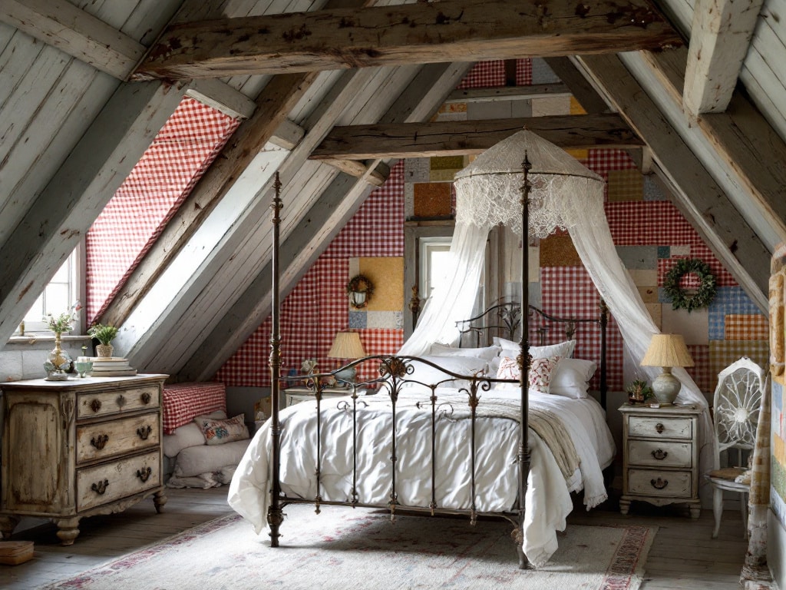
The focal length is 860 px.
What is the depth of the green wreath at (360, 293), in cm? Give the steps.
Edge pixels: (360, 273), (360, 308)
Real span ~ 31.1 cm
Span in the image = 308 - 273 = 35 px
Depth = focal length * real span / span in the image = 860 * 31.1 / 35 = 764.2 cm
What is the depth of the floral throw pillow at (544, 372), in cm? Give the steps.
Edge pixels: (544, 357), (544, 393)
Real span ~ 25.7 cm
Span in the image = 393 - 357 = 36 px
Depth = focal length * real span / span in the image = 860 * 25.7 / 36 = 613.9 cm
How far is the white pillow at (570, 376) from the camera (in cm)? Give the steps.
Edge pixels: (553, 371), (595, 371)
Real span ~ 30.8 cm
Span in the image = 595 - 553 = 42 px
Depth = focal length * real span / span in the image = 860 * 30.8 / 42 = 630.7 cm
